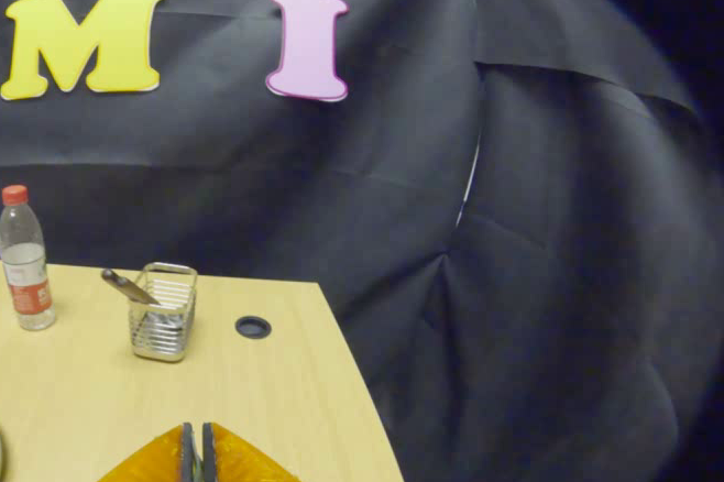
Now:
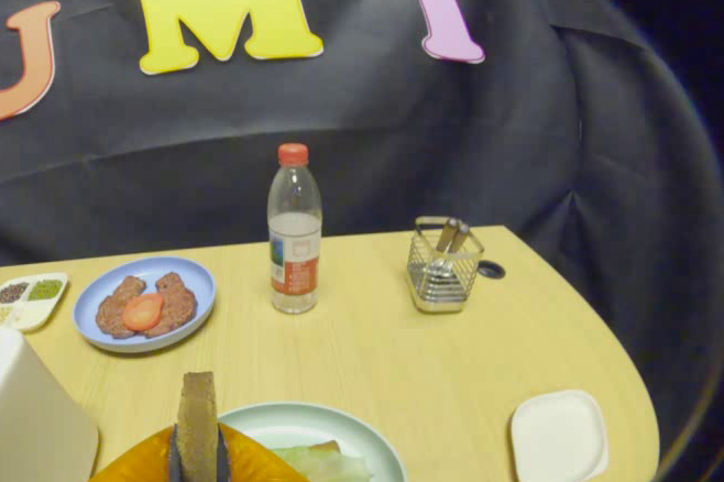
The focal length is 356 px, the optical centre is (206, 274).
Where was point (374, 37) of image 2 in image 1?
[217, 72]
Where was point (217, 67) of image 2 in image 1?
[61, 97]
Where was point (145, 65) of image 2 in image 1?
[4, 91]
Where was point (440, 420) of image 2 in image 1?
[75, 449]
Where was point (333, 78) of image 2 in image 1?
[160, 114]
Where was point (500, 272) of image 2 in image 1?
[265, 332]
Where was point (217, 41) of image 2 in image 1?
[64, 72]
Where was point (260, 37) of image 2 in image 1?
[101, 71]
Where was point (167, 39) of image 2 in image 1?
[25, 68]
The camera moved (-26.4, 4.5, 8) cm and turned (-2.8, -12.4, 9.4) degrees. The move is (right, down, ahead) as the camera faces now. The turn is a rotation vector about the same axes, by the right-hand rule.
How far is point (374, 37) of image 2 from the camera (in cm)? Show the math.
In image 1: (217, 72)
Lens distortion: too large to triangulate
Depth ≈ 48.6 cm
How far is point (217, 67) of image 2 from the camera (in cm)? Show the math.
In image 1: (61, 97)
Lens distortion: too large to triangulate
Depth ≈ 57.8 cm
